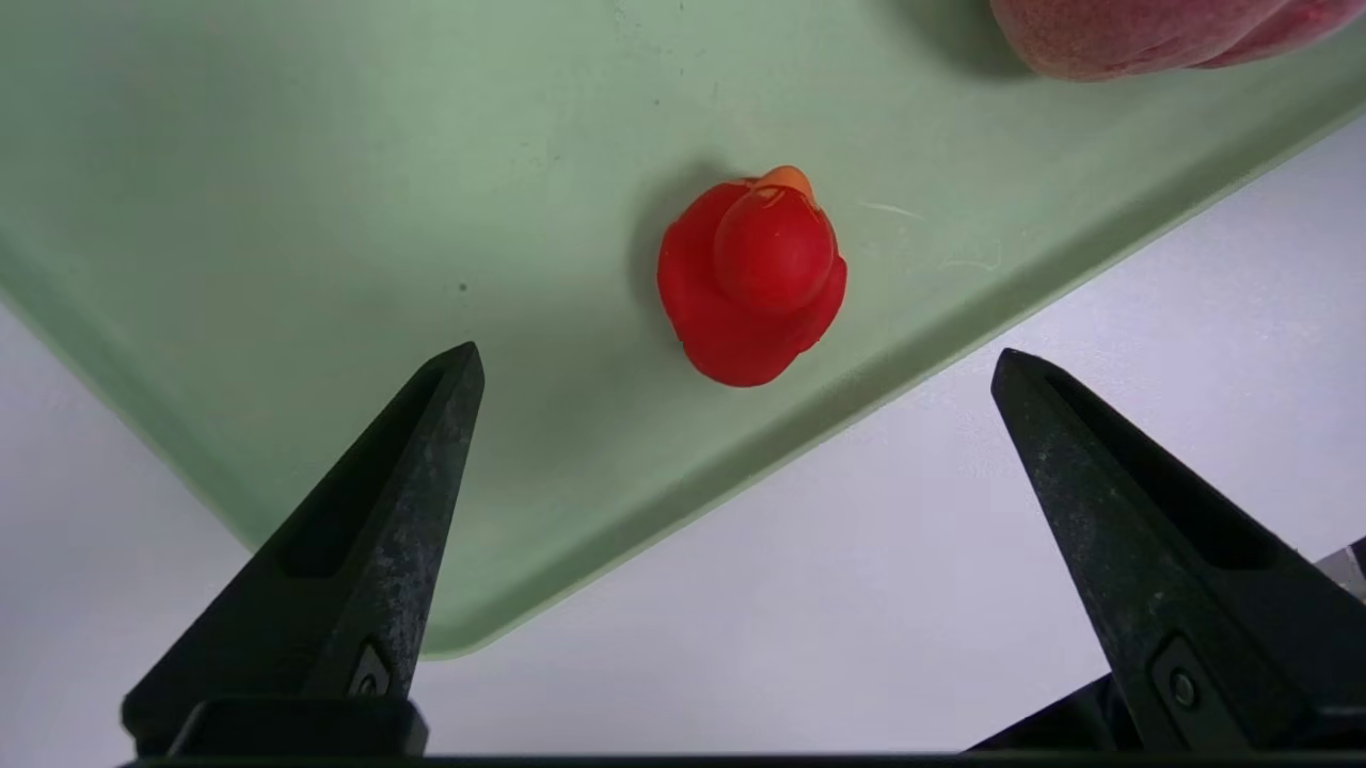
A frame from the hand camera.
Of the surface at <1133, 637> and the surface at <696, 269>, the surface at <1133, 637> is higher.
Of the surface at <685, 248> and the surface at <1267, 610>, the surface at <685, 248> is lower.
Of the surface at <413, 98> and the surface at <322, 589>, the surface at <413, 98> is lower.
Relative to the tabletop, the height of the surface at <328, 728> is 0.134 m.
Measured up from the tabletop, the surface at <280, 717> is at 0.133 m.
